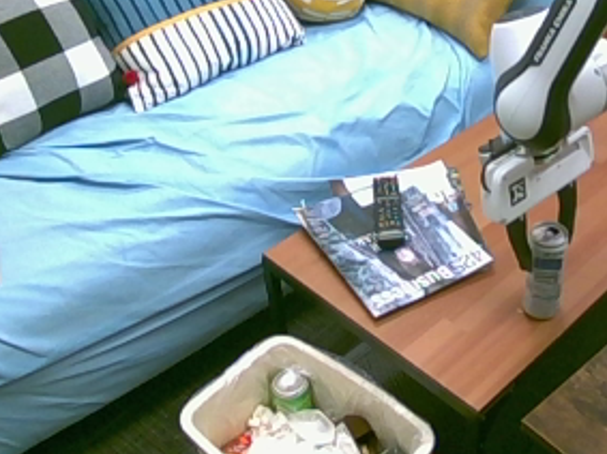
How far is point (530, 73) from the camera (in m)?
0.918
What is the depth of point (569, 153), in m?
1.153
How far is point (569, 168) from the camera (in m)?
1.155
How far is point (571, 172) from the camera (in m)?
1.160
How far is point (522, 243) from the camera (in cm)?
113.4
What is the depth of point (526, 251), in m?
1.138
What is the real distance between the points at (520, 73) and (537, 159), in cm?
19.8
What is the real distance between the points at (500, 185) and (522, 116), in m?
0.152
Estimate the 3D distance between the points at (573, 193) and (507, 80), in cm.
29.9
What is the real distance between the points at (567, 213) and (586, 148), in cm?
9.5
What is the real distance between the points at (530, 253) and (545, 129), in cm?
26.8
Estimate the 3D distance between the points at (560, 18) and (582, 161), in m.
0.344
